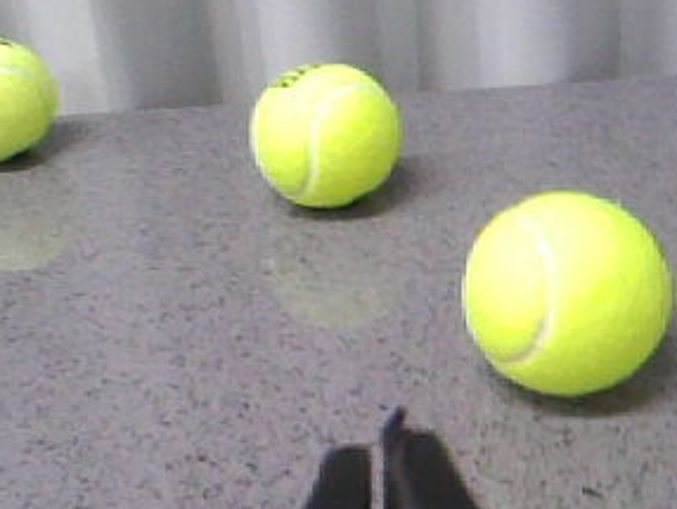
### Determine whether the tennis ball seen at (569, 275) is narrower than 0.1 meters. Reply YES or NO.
YES

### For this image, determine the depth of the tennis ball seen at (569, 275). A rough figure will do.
~35 centimeters

